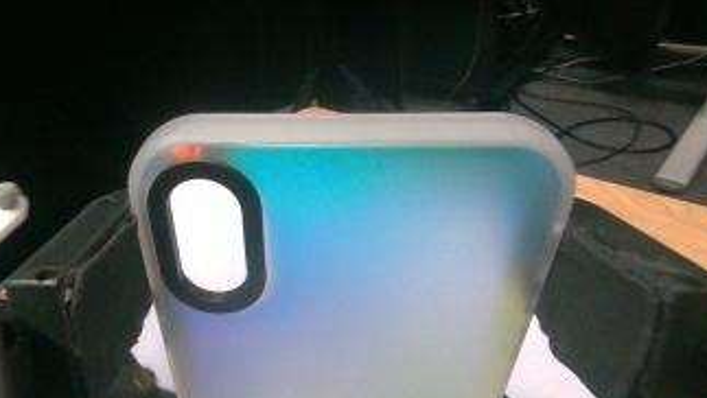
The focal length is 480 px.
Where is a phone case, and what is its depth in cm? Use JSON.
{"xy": [344, 357], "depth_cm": 9.4}
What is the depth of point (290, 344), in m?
0.092
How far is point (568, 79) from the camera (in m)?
1.751
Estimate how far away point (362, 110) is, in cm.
162.7
